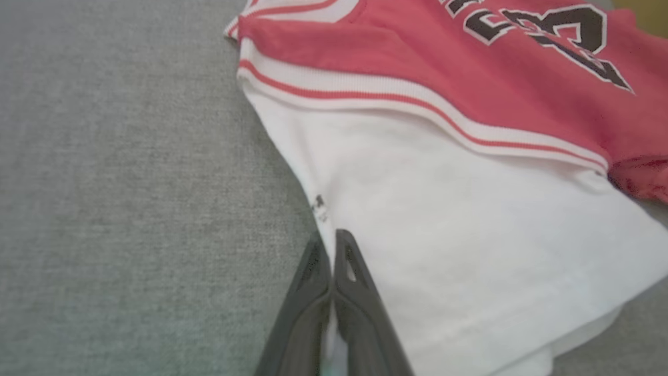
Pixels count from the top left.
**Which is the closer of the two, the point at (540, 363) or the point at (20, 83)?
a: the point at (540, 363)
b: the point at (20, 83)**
a

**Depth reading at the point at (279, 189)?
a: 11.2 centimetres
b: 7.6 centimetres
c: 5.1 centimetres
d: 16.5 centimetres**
a

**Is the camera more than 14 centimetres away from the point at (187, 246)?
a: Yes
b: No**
b

